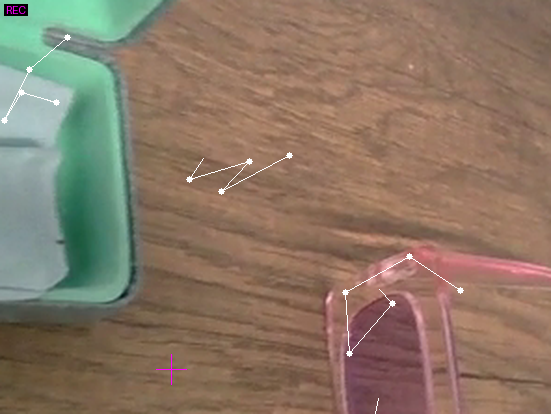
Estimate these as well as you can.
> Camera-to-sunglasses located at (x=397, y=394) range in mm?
219 millimeters
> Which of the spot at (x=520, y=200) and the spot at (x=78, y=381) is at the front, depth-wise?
The spot at (x=78, y=381)
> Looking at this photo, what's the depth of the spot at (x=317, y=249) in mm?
222 millimeters
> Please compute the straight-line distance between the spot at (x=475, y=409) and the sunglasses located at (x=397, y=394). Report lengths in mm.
34 millimeters
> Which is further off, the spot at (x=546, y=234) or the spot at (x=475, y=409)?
The spot at (x=546, y=234)
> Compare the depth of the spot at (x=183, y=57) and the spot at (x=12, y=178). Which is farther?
The spot at (x=183, y=57)
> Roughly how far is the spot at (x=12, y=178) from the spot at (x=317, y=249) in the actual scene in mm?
96 millimeters
